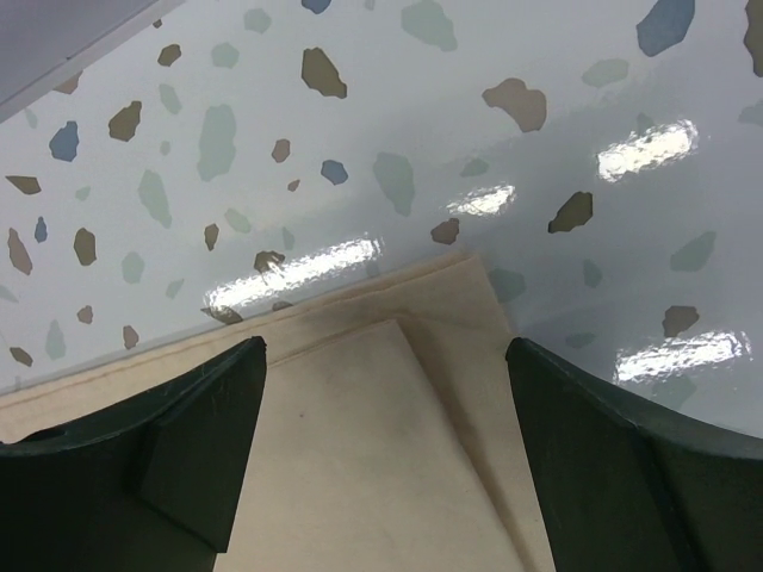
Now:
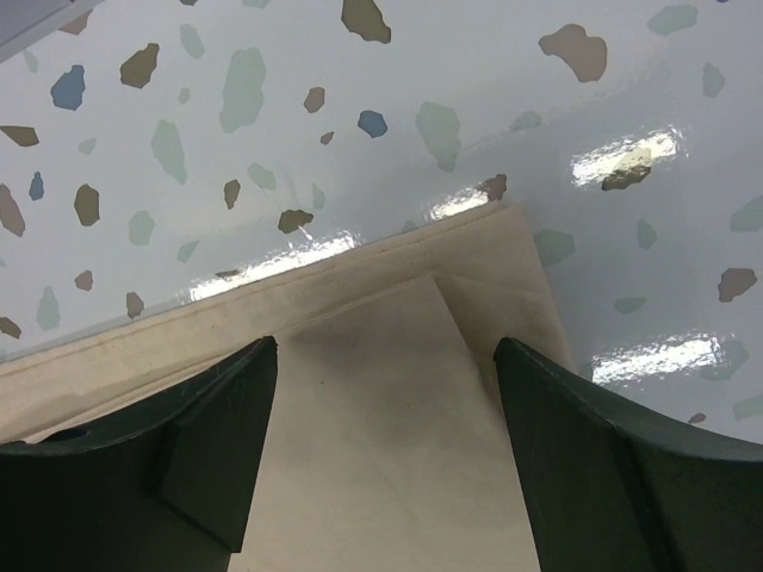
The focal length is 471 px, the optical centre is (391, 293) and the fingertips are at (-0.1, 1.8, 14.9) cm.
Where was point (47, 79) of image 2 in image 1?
[45, 134]
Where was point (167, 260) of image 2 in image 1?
[157, 296]
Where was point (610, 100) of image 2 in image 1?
[551, 146]
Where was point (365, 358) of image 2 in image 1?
[340, 394]
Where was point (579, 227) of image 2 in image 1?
[529, 267]
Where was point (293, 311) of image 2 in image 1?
[274, 350]
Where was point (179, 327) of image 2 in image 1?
[173, 362]
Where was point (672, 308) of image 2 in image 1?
[621, 343]
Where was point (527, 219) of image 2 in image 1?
[485, 267]
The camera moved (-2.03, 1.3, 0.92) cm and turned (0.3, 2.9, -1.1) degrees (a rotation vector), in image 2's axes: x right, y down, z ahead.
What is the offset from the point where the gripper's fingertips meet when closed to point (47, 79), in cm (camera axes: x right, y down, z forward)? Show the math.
Match in image 1: (45, 134)
Lens distortion: small
Without the rotation = (45, 134) rotated by (-0.3, -2.9, 1.1) degrees = (11, 123)
Disparity in y = 123 - 79 = 44 px
Pixels from centre = 123 - 293 = -170 px
Depth = (focal length · move down - pixels from centre · move ahead) / disparity = (471 · 1.3 - (-170) · 0.92) / 44 = (612.3 - (-156.4)) / 44 = 768.7 / 44 = 17.5 cm
Right of the camera ≈ -13.0 cm
Down from the camera ≈ -8.1 cm
Offset = (right, down, depth) - fingertips = (-13.0, -8.1, 17.5) - (-0.1, 1.8, 14.9) = (-12.9, -9.9, 2.6) cm
Would the fingertips close on that exact spot? no
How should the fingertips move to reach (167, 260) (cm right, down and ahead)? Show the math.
Match in image 1: (157, 296)
Lens distortion: small
Without the rotation = (157, 296) rotated by (-0.3, -2.9, 1.1) degrees = (126, 294)
Disparity in x = 126 - 167 = -41 px
Pixels from centre = 126 - 391 = -265 px
Depth = (focal length · move right - pixels from centre · move ahead) / disparity = (471 · (-2.03) - (-265) · 0.92) / (-41) = (-956.13 - (-243.8)) / (-41) = -712.33 / (-41) = 17.4 cm
Right of the camera = (x - centre x) · depth / focal length = (167 - 391) · 17.4 / 471 = -8.3 cm
Down from the camera = (y - centre y) · depth / focal length = (260 - 293) · 17.4 / 471 = -1.2 cm
Offset = (right, down, depth) - fingertips = (-8.3, -1.2, 17.4) - (-0.1, 1.8, 14.9) = (-8.2, -3.0, 2.5) cm
Would the fingertips close on that exact spot? no
